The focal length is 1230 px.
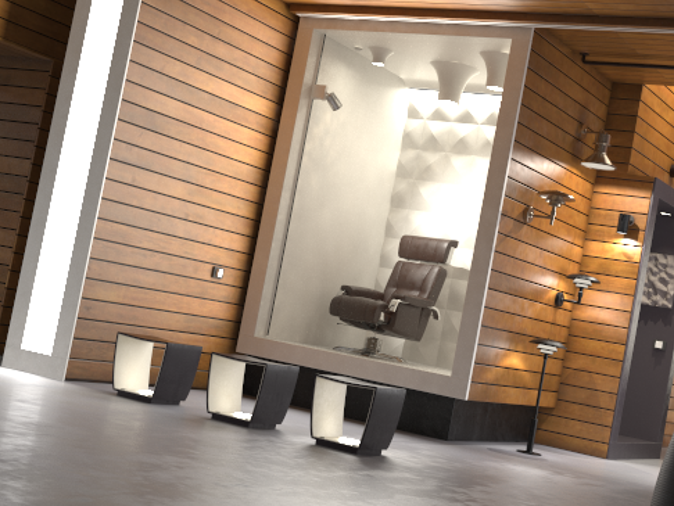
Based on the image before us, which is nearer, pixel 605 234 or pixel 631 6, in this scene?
pixel 631 6

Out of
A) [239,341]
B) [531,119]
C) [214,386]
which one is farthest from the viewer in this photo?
[239,341]

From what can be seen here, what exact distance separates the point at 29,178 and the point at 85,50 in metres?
1.27

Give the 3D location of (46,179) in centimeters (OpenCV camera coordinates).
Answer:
(-196, -50, 847)

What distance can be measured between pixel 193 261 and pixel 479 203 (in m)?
2.74

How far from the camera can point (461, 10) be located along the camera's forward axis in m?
8.81

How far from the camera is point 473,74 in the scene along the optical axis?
10.00 meters

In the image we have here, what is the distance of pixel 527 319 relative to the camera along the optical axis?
927cm

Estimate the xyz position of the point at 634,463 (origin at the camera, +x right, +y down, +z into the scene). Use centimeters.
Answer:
(240, 170, 979)

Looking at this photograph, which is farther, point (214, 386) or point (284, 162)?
point (284, 162)

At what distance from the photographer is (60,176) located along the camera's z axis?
842 cm

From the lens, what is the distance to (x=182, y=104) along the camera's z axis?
877 centimetres

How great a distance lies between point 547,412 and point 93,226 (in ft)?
13.4

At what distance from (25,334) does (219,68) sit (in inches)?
92.8

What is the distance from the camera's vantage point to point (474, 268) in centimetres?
864

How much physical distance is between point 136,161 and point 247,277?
1.61 meters

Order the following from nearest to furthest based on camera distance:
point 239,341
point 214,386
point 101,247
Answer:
point 214,386
point 101,247
point 239,341

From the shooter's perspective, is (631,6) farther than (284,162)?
No

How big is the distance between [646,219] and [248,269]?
10.6 feet

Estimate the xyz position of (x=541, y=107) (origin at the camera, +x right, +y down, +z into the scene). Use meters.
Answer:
(1.51, -1.08, 8.98)

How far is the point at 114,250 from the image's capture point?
330 inches

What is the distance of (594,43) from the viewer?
8.98m

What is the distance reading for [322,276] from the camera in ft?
33.6
